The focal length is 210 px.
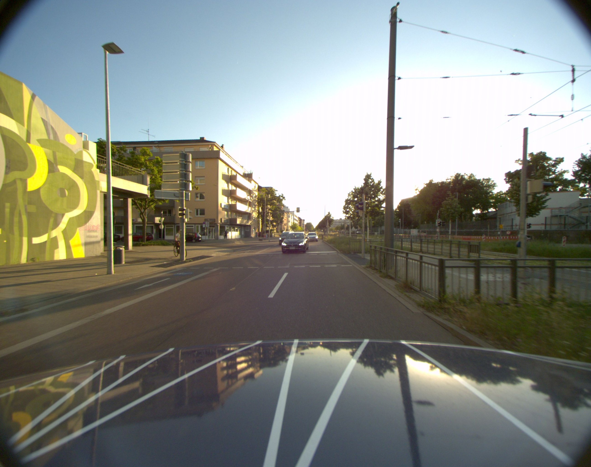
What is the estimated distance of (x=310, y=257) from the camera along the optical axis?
13.4 m

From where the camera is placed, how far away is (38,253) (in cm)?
1004

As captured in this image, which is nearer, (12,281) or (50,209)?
(12,281)

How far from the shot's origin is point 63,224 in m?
11.0

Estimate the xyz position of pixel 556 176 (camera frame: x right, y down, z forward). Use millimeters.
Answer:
(64498, -14653, 51511)

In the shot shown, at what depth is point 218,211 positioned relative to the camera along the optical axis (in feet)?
117

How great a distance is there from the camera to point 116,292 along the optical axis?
6.24 meters

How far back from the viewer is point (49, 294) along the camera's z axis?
235 inches

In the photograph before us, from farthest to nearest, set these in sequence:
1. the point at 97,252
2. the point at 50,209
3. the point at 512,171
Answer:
the point at 512,171
the point at 97,252
the point at 50,209

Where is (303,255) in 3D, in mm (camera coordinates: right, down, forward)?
(480, 1371, 14717)

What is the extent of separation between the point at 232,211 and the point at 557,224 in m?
58.6

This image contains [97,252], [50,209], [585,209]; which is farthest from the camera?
[585,209]

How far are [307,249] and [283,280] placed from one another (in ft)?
39.2

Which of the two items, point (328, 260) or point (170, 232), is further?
point (170, 232)

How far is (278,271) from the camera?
357 inches

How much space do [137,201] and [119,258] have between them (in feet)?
52.8

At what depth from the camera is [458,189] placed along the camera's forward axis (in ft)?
173

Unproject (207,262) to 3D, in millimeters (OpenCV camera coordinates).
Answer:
(-5449, 1593, 12615)

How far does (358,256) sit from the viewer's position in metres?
13.1

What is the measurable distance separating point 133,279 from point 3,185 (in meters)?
7.48

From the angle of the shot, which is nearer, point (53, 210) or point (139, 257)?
point (53, 210)

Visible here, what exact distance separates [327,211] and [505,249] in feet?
109

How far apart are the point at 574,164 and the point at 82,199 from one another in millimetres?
72715
